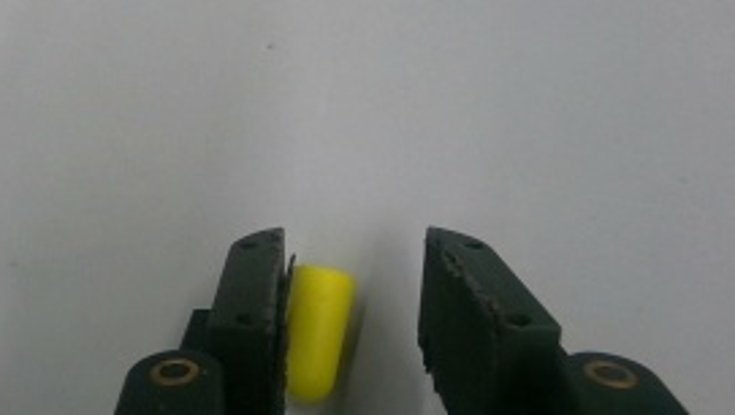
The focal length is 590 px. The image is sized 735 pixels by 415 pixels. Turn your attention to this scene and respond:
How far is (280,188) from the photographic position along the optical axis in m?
0.13

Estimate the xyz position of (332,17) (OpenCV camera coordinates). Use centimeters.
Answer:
(-0.9, -4.5, 14.2)

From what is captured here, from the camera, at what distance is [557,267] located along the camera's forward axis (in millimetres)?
128

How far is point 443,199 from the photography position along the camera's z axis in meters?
0.13

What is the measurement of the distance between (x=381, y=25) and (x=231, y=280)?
84 millimetres

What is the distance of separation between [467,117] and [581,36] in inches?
1.41

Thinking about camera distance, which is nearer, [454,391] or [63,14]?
[454,391]

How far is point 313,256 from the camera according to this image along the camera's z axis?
0.12 meters

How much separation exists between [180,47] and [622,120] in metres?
0.10

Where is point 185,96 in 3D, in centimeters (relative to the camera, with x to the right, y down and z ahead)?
(-4.1, -2.5, 13.1)

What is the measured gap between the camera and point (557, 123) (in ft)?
0.46

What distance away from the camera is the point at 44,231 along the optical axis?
117mm

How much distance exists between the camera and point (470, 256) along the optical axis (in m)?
0.09

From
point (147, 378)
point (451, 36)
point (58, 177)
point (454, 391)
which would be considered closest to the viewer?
point (147, 378)

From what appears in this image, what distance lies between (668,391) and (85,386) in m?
0.10

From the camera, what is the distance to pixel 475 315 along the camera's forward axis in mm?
79

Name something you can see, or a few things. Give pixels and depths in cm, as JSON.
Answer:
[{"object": "small yellow plug", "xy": [318, 332], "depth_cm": 10.6}]

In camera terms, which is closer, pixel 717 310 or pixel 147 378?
pixel 147 378
